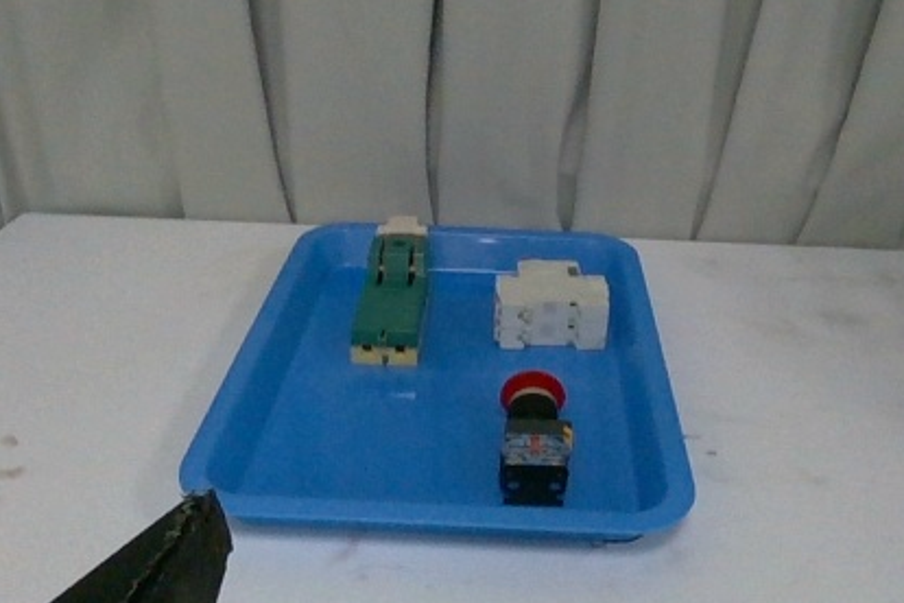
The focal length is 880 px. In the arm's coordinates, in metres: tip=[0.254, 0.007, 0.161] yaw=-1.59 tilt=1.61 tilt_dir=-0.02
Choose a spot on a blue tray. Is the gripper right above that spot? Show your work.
Blue tray: pixel (315, 440)
Spot straight below the gripper: below the image
Gap right in the image ≈ -0.100 m
Gap up in the image ≈ 0.343 m
Image right, in the arm's axes = (cos(yaw), sin(yaw)) = (cos(-1.59), sin(-1.59)) = (-0.019, -1.000)
Image up, in the arm's axes = (-sin(yaw), cos(yaw)) = (1.000, -0.019)
Move = gap right * image right + gap up * image up = -0.100 * (-0.019, -1.000) + 0.343 * (1.000, -0.019) = (0.345, 0.093) m
Target = tip + move = (0.254, 0.007) + (0.345, 0.093) = (0.599, 0.100) m
Distance to move = sqrt(0.345^2 + 0.093^2) = 0.357 m
Lined up (within 0.02 m)? 0.357 >= 0.02, so no
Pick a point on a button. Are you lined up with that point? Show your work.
Button: pixel (533, 435)
Spot straight below the gripper: below the image
Gap right in the image ≈ 0.026 m
Gap up in the image ≈ 0.310 m
Image right, in the arm's axes = (cos(yaw), sin(yaw)) = (cos(-1.59), sin(-1.59)) = (-0.019, -1.000)
Image up, in the arm's axes = (-sin(yaw), cos(yaw)) = (1.000, -0.019)
Move = gap right * image right + gap up * image up = 0.026 * (-0.019, -1.000) + 0.310 * (1.000, -0.019) = (0.310, -0.032) m
Target = tip + move = (0.254, 0.007) + (0.310, -0.032) = (0.564, -0.025) m
Distance to move = sqrt(0.310^2 + (-0.032)^2) = 0.312 m
Lined up (within 0.02 m)? 0.312 >= 0.02, so no
